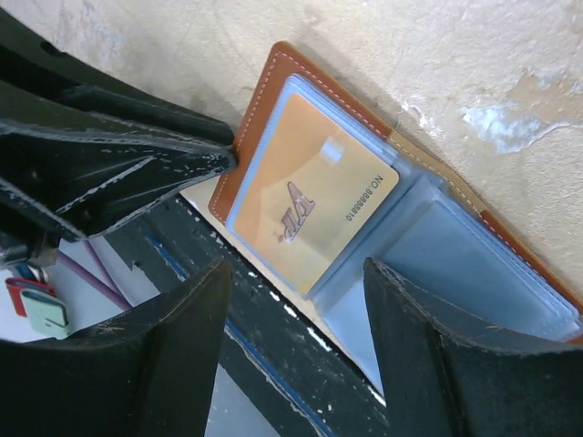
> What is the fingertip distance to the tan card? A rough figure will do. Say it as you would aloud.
Four centimetres
